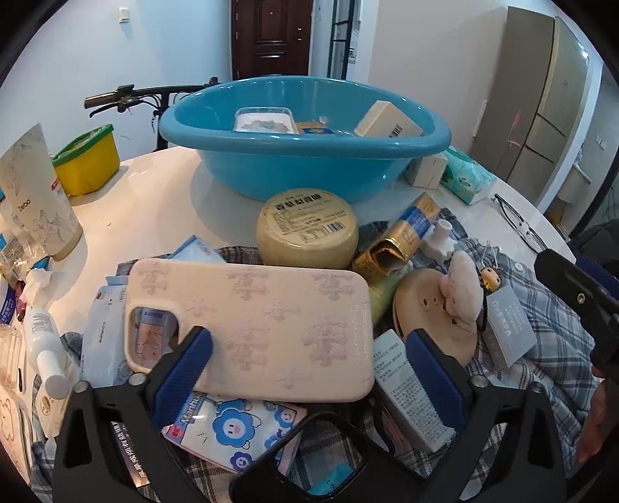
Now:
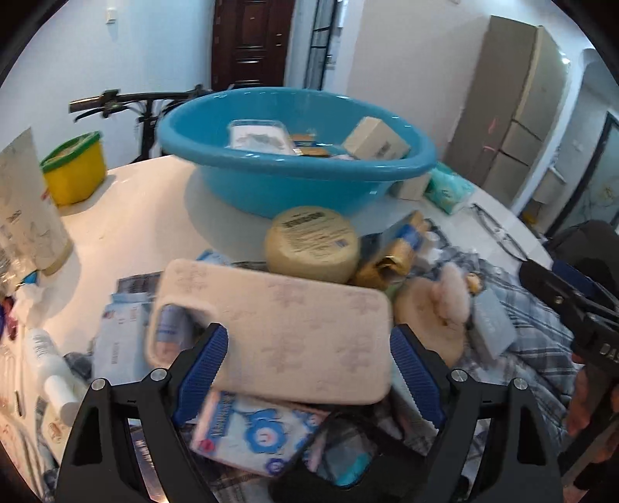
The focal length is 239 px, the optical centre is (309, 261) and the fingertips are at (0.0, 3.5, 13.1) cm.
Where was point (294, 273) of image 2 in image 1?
[281, 259]
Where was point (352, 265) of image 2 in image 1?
[346, 250]
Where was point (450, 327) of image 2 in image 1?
[460, 326]
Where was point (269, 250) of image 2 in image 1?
[259, 234]
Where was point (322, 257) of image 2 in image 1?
[311, 240]
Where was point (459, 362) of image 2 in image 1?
[469, 367]
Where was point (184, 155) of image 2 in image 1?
[179, 140]
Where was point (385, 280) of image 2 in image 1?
[383, 268]
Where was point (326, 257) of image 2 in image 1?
[316, 241]
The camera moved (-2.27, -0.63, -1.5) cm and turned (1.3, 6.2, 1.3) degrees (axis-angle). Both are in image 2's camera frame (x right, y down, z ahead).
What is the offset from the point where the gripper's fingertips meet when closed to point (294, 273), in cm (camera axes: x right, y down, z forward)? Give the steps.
Same point in image 1: (281, 259)
Lens distortion: small
With the camera's turn undone = (281, 259) rotated by (-1.3, -6.2, -1.3) degrees = (254, 265)
Disparity in x = 254 - 294 = -40 px
Pixels from centre = 254 - 309 = -55 px
Depth = (focal length * move right - pixels from centre * move ahead) / disparity = (239 * (-2.27) - (-55) * (-1.5)) / (-40) = (-542.53 - 82.5) / (-40) = -625.03 / (-40) = 15.6 cm
Right of the camera = (x - centre x) * depth / focal length = (294 - 309) * 15.6 / 239 = -1.0 cm
Down from the camera = (y - centre y) * depth / focal length = (273 - 261) * 15.6 / 239 = 0.8 cm
Offset = (right, down, depth) - fingertips = (-1.0, 0.8, 15.6) - (0.0, 3.5, 13.1) = (-1.0, -2.7, 2.5) cm
Would the fingertips close on that exact spot? no
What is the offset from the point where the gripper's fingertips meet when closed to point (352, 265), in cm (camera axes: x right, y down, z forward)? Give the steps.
Same point in image 1: (346, 250)
Lens distortion: small
With the camera's turn undone = (346, 250) rotated by (-1.3, -6.2, -1.3) degrees = (320, 255)
Disparity in x = 320 - 352 = -32 px
Pixels from centre = 320 - 309 = 11 px
Depth = (focal length * move right - pixels from centre * move ahead) / disparity = (239 * (-2.27) - 11 * (-1.5)) / (-32) = (-542.53 - (-16.5)) / (-32) = -526.03 / (-32) = 16.4 cm
Right of the camera = (x - centre x) * depth / focal length = (352 - 309) * 16.4 / 239 = 3.0 cm
Down from the camera = (y - centre y) * depth / focal length = (265 - 261) * 16.4 / 239 = 0.3 cm
Offset = (right, down, depth) - fingertips = (3.0, 0.3, 16.4) - (0.0, 3.5, 13.1) = (3.0, -3.2, 3.3) cm
Would the fingertips close on that exact spot? no
